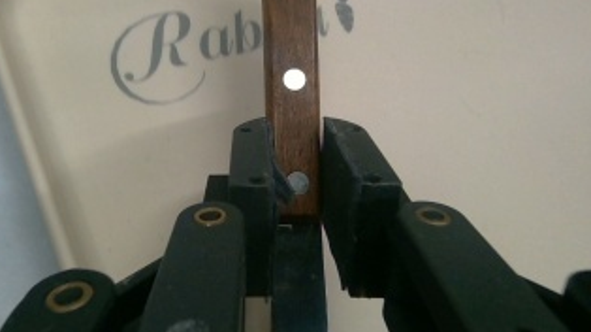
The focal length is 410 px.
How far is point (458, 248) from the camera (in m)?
0.065
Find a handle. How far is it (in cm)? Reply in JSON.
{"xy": [288, 36], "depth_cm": 10.0}
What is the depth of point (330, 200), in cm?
9.0
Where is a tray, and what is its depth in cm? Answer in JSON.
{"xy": [494, 65], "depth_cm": 18.8}
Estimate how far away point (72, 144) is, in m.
0.111
